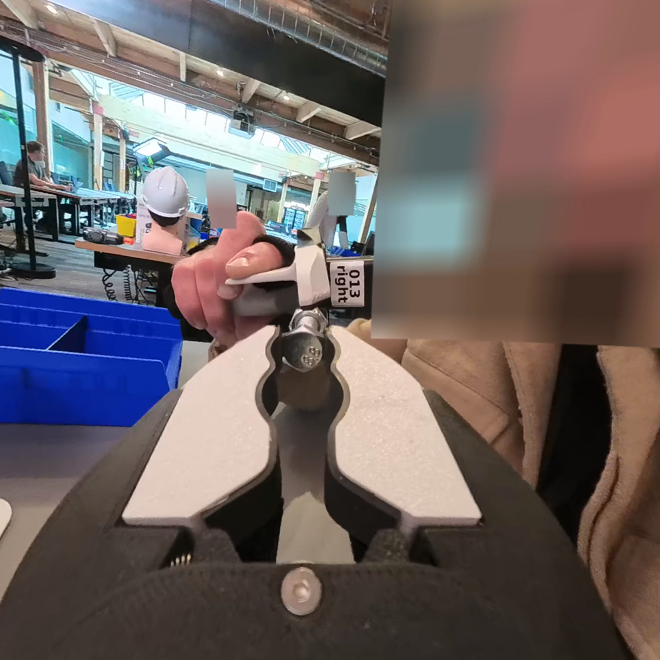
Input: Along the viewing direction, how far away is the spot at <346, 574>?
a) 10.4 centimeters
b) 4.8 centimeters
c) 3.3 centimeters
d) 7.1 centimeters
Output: b) 4.8 centimeters
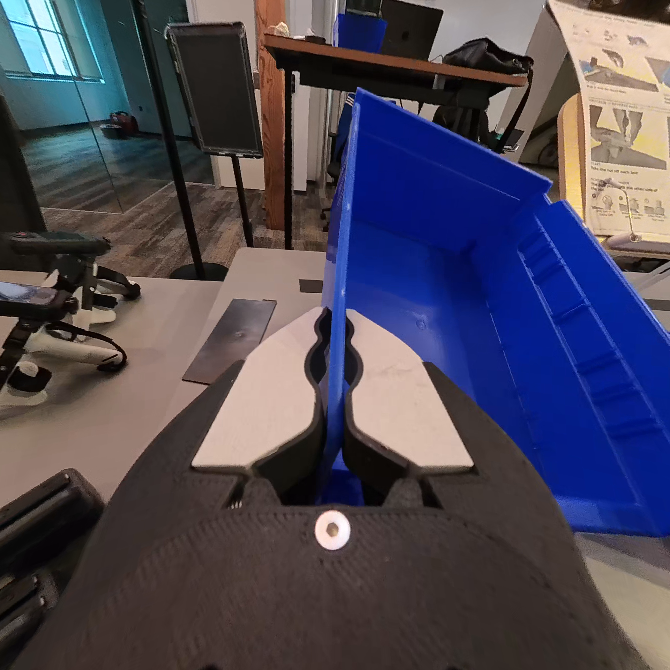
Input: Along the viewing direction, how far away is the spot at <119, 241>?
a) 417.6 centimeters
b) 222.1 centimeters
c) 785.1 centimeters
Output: b) 222.1 centimeters
